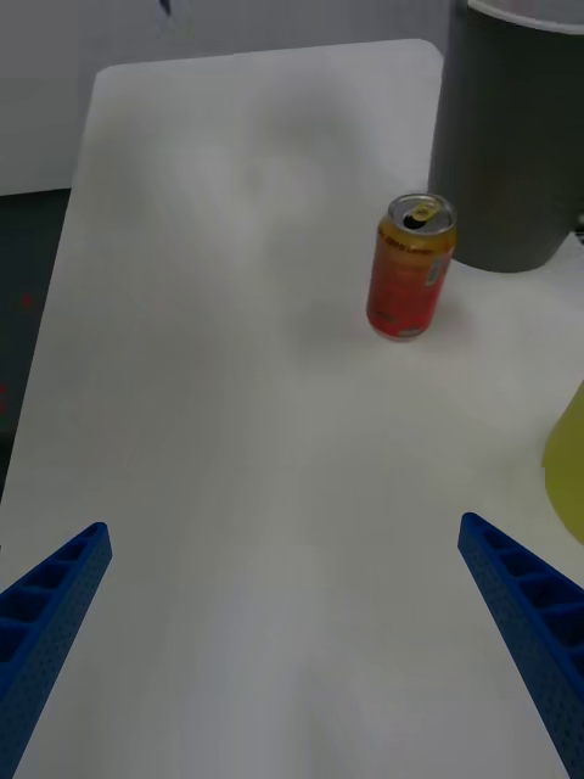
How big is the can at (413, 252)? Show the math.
Actual size ~ 12.7 cm
Opposite edges: (402, 338), (422, 195)
Size in the image = sqrt((422 - 402)**2 + (338 - 195)**2) = 144 px
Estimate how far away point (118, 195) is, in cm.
60.8
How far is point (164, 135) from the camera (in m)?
0.694
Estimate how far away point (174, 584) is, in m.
0.338
